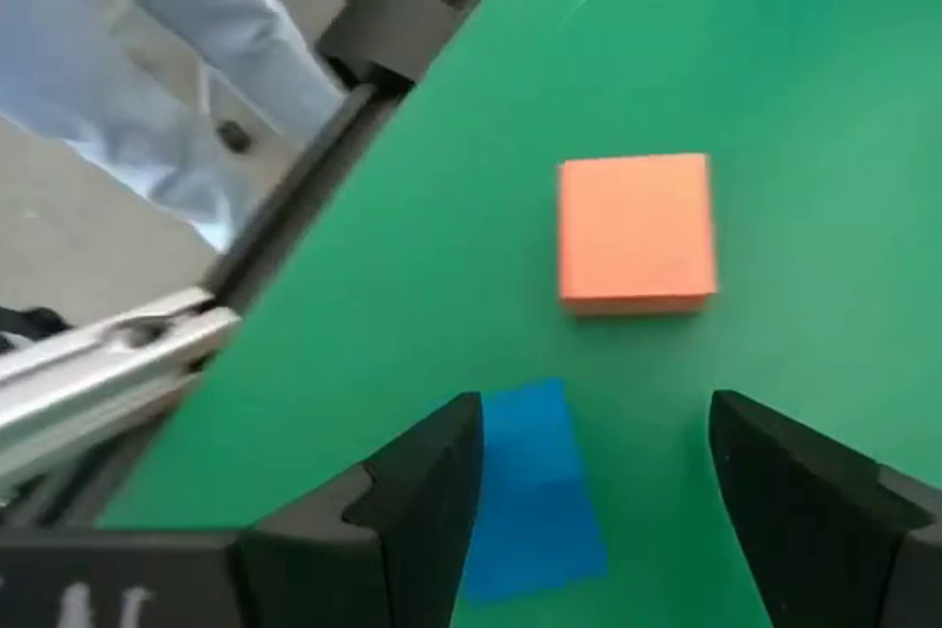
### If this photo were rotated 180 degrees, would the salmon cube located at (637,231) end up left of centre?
Yes

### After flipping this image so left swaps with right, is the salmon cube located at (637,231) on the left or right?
Left

